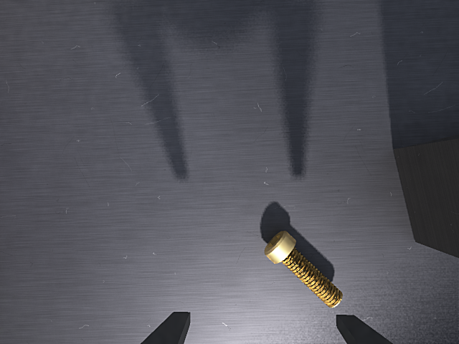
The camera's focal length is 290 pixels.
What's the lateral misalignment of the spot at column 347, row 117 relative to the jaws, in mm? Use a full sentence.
The lateral move that lines the hand up with the spot at column 347, row 117 is 57 mm to the right.
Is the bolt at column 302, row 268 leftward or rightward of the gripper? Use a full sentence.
The bolt at column 302, row 268 lies to the gripper's right.
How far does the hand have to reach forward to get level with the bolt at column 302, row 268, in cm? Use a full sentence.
Projected onto the approach axis, the distance from the fingertips to the bolt at column 302, row 268 comes to 4 cm.
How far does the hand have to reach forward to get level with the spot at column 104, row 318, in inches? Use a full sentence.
Looking down the gripper's axis, the fingertips are behind the spot at column 104, row 318 by 2 in.
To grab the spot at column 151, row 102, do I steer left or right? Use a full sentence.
To line up with the spot at column 151, row 102, the gripper must shift left.
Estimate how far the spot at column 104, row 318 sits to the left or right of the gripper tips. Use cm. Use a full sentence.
Measured sideways from the fingers, the position of the spot at column 104, row 318 is 9 cm to the left.
